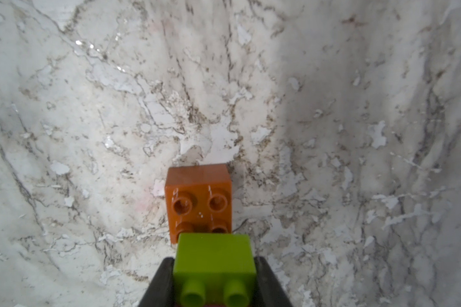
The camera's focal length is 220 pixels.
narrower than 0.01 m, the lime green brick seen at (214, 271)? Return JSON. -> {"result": false}
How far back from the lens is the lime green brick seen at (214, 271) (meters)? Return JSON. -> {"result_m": 0.081}
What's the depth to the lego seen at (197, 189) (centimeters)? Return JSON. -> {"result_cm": 10.2}
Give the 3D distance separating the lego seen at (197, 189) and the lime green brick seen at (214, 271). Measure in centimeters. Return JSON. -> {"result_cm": 3.4}
